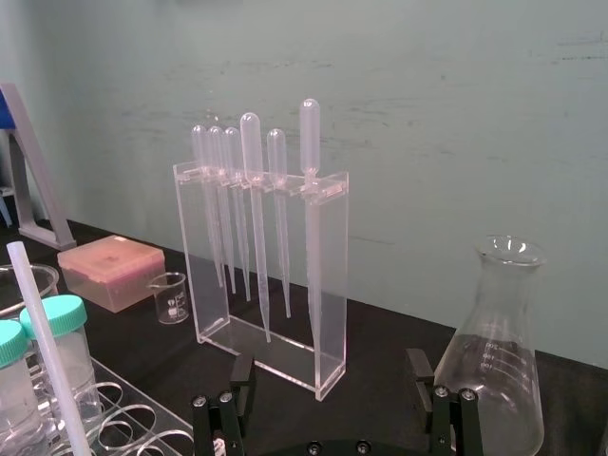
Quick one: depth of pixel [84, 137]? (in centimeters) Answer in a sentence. Looking through the camera, pixel [84, 137] is about 119.4 centimeters away.
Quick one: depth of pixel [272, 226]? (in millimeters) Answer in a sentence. The depth of pixel [272, 226] is 786 millimeters.
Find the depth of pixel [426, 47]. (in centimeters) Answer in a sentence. In this image, the depth of pixel [426, 47] is roughly 57.8 centimeters.
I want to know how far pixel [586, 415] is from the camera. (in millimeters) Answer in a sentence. The camera is separated from pixel [586, 415] by 293 millimeters.
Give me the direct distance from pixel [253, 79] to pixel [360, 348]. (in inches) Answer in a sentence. Pixel [253, 79] and pixel [360, 348] are 24.0 inches apart.
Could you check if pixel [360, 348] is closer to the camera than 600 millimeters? yes
